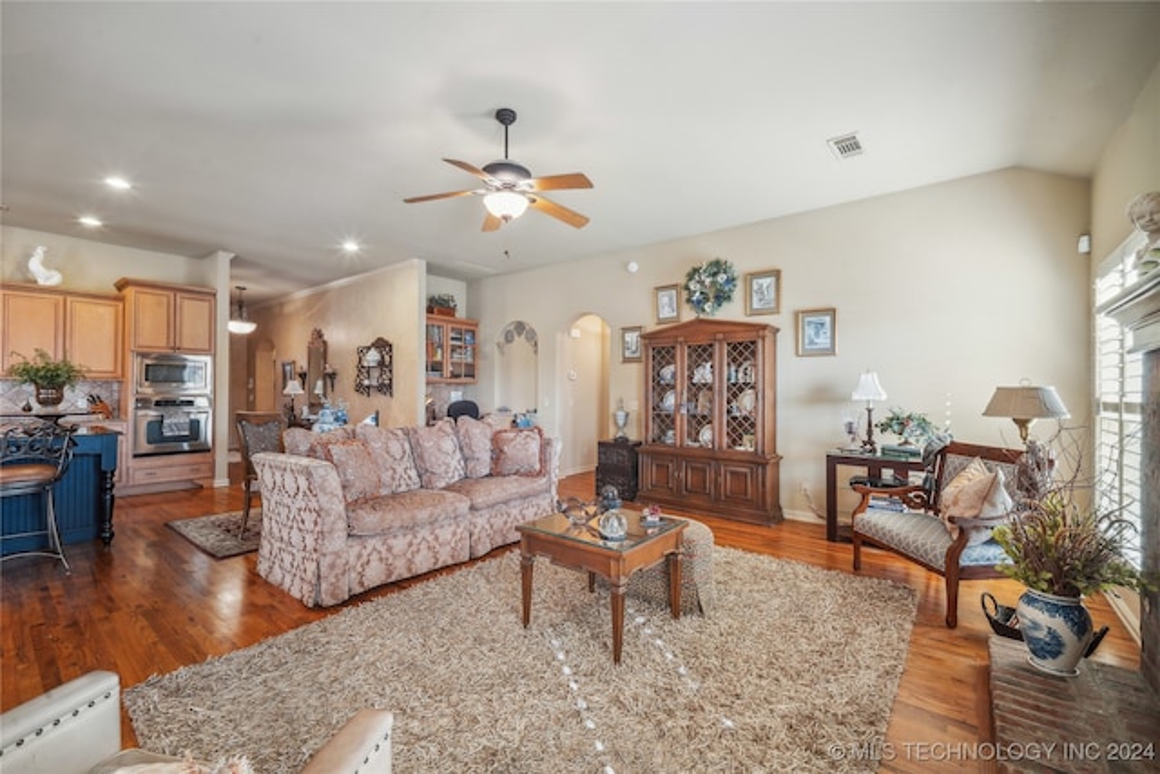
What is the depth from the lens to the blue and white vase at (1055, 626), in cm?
189.2
